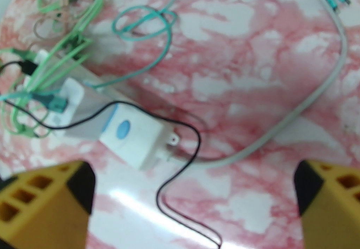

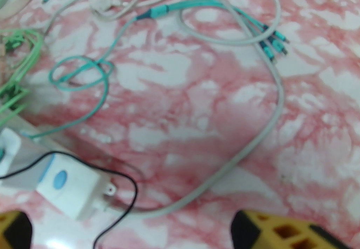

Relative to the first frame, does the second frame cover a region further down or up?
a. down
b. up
b
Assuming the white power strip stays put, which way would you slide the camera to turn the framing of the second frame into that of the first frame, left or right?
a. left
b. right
a
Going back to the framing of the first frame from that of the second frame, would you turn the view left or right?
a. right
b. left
b
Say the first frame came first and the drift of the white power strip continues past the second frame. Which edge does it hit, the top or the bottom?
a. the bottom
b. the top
a
